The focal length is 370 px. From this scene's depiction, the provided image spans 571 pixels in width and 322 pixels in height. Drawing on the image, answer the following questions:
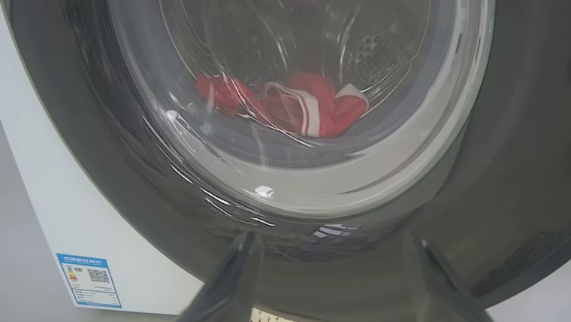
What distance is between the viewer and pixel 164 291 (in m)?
0.560

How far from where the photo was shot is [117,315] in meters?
0.617

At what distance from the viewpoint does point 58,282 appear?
26.41 inches

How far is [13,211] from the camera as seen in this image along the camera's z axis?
32.70 inches

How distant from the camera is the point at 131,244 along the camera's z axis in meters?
0.513

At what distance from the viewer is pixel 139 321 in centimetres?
60.7

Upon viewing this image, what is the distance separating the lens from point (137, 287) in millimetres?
561
